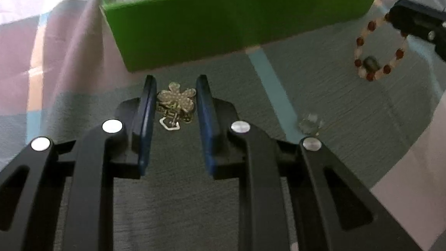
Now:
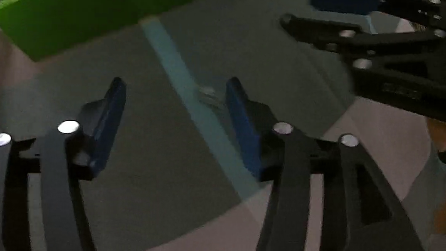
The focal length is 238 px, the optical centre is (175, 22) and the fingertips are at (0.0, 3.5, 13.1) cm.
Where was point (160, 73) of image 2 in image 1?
[263, 100]
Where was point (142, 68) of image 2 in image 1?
[247, 93]
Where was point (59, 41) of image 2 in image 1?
[166, 54]
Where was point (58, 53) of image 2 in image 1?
[157, 68]
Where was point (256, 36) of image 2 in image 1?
[346, 76]
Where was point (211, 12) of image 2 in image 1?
[308, 48]
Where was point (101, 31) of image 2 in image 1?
[209, 52]
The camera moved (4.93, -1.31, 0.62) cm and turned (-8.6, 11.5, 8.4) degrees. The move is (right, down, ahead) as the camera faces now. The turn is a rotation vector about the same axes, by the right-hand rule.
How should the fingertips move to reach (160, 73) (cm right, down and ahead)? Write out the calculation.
In image 1: (263, 100)
Lens distortion: too large to triangulate
Estimated depth ≈ 17.5 cm
Right of the camera ≈ -1.1 cm
Down from the camera ≈ 3.9 cm
Offset = (right, down, depth) - fingertips = (-1.1, 3.9, 17.5) - (0.0, 3.5, 13.1) = (-1.1, 0.4, 4.4) cm
Between the fingers? no
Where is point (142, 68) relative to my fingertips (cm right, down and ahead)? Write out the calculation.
In image 1: (247, 93)
Lens distortion: too large to triangulate
Estimated depth ≈ 17.7 cm
Right of the camera = (x - centre x) × depth / focal length = (142 - 175) × 17.7 / 238 = -2.5 cm
Down from the camera = (y - centre y) × depth / focal length = (68 - 22) × 17.7 / 238 = 3.4 cm
Offset = (right, down, depth) - fingertips = (-2.5, 3.4, 17.7) - (0.0, 3.5, 13.1) = (-2.5, -0.1, 4.6) cm
Between the fingers? no
